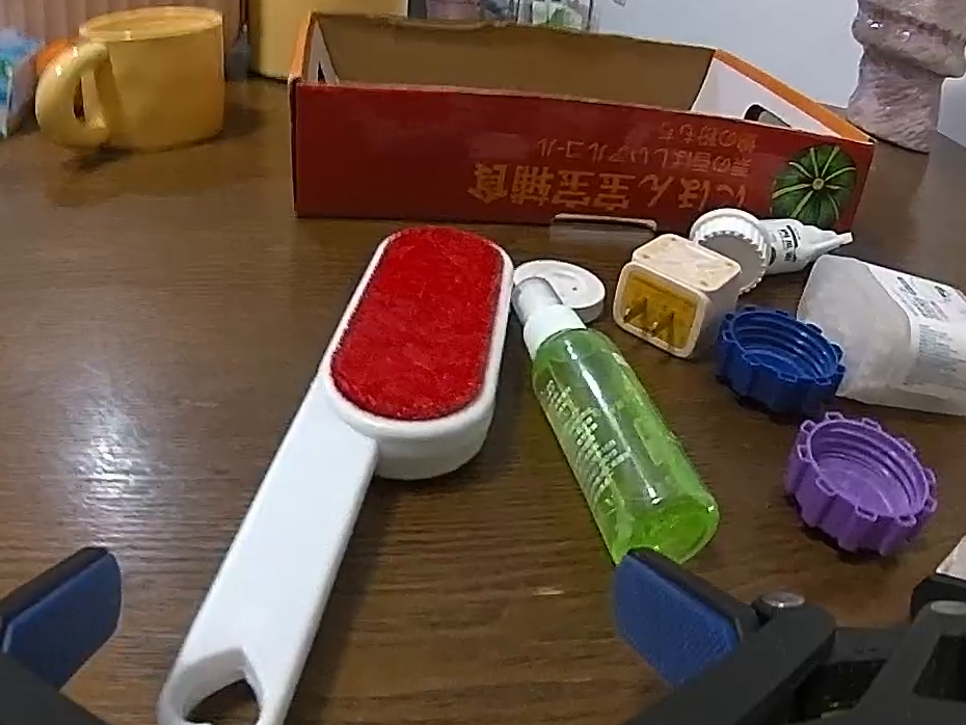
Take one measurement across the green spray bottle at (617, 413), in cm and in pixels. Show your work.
Actual span ~ 3.0 cm
Endpoints: (558, 441), (650, 399)
Span in pixels = sqrt((650 - 558)**2 + (441 - 399)**2) = 101 px
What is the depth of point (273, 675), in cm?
15.6
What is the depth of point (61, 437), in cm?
24.3
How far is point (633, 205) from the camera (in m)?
0.386
